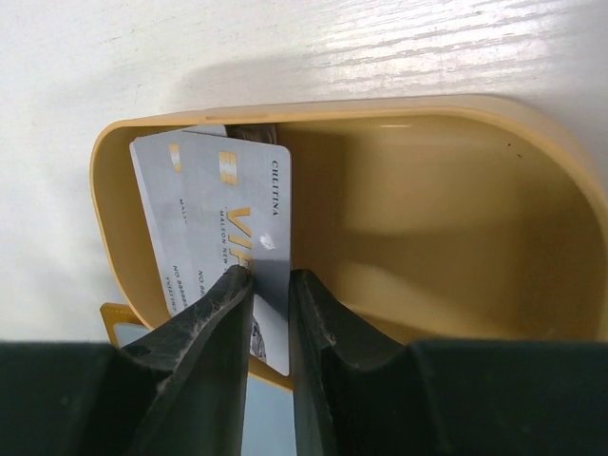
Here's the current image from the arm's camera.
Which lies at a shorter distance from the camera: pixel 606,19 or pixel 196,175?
pixel 606,19
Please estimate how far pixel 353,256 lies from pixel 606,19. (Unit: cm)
about 10.3cm
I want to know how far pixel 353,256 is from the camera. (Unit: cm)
about 16.6cm
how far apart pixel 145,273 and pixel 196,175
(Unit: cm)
about 8.1cm
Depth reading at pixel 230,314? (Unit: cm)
about 9.6cm
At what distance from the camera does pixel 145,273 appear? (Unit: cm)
about 19.8cm
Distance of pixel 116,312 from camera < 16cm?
no
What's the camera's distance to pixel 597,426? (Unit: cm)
about 3.1cm
